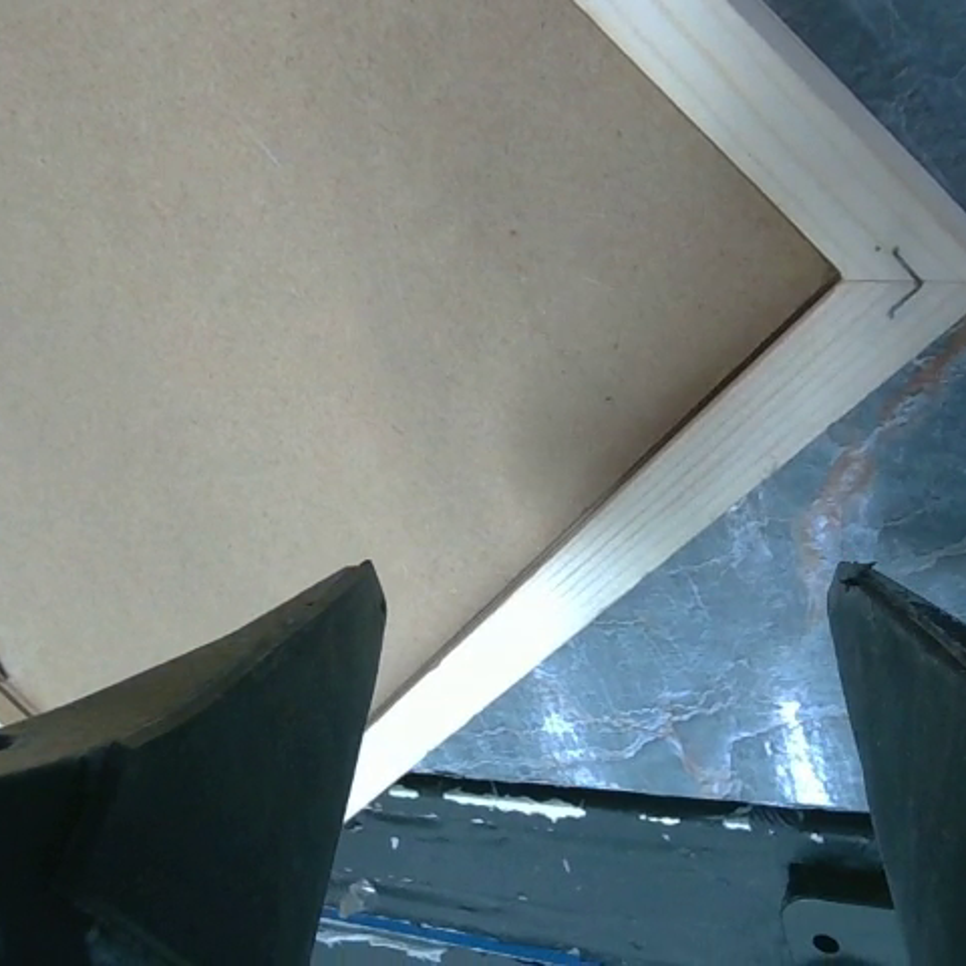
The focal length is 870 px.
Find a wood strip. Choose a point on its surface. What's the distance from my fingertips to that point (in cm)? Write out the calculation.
Where the fingertips would meet: pixel (604, 584), depth ≈ 15.0 cm
Wood strip: pixel (715, 49), depth ≈ 12.4 cm
Forward = object depth - fingertip depth = 12.4 - 15.0 = -2.6 cm
Right of the fingertips ≈ 1.6 cm
Down from the fingertips ≈ -7.9 cm
Straight-line distance = sqrt(forward^2 + right^2 + down^2) = sqrt((-2.6)^2 + 1.6^2 + (-7.9)^2) = 8.5 cm
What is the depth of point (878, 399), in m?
0.15
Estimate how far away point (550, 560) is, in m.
0.18
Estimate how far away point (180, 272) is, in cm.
18.4
